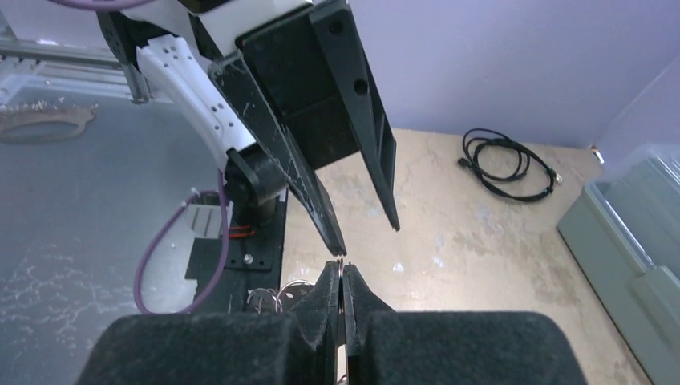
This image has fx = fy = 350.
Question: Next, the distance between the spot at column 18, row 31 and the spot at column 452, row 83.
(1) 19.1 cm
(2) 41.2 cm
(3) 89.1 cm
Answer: (3) 89.1 cm

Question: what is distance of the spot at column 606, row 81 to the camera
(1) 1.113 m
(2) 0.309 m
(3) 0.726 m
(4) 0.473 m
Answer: (3) 0.726 m

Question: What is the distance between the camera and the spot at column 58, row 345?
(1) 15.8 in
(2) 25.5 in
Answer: (1) 15.8 in

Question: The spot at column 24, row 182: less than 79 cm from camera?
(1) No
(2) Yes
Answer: (2) Yes

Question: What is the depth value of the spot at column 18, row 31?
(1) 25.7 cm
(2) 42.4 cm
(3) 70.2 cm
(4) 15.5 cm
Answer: (3) 70.2 cm

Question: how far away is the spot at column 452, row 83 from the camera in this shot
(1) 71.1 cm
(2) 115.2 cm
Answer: (1) 71.1 cm

